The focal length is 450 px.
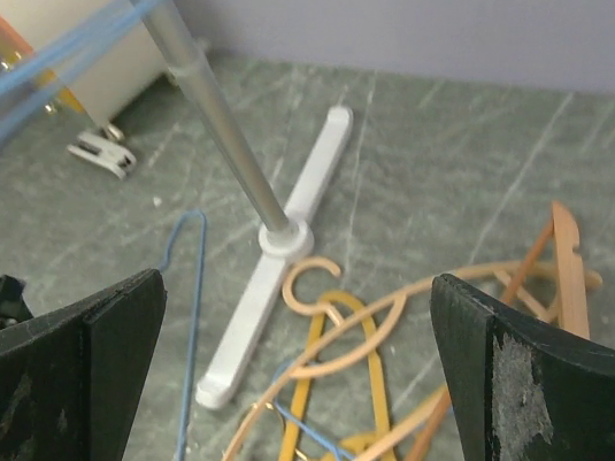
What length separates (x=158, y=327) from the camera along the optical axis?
0.482ft

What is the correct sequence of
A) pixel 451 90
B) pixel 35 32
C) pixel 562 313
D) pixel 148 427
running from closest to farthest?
pixel 562 313
pixel 148 427
pixel 35 32
pixel 451 90

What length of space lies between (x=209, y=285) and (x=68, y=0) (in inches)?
13.85

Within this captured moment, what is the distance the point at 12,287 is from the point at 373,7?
1.582ft

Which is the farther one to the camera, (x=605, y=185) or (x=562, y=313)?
(x=605, y=185)

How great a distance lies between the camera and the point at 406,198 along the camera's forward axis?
508 mm

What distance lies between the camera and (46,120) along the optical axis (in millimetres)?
728

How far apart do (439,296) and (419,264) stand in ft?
1.10

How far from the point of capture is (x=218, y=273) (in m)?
0.52

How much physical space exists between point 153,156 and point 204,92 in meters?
0.35

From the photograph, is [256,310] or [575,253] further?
[256,310]

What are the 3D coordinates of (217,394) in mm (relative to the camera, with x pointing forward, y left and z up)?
(422, 83, -153)

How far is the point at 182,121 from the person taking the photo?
0.65 meters

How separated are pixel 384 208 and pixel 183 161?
0.934ft

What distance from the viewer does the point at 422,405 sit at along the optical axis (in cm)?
39.4

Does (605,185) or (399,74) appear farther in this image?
(399,74)

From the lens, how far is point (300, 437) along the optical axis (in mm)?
411

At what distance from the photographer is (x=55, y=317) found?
10.2cm

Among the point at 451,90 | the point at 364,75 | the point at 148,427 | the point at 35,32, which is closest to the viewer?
the point at 148,427

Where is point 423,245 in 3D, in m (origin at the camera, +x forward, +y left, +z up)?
(0.475, -0.122, -0.016)

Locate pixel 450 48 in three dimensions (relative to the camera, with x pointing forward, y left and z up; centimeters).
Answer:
(55.1, -17.6, 22.4)

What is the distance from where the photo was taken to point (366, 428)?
40.3 centimetres

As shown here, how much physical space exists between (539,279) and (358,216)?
19.5cm
